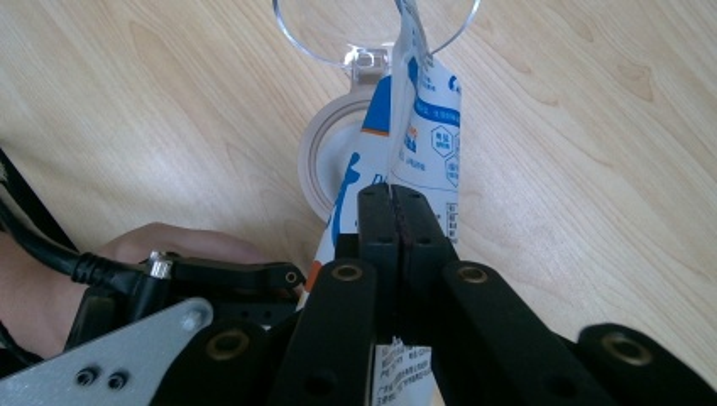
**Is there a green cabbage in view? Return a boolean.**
false

**Locate an open jar and estimate the distance from the camera (metres).**
<327, 156>, 0.194m

**For this image, determine the depth of the point at <180, 92>. Measure in metres. Tell me briefly.**
Roughly 0.288m.

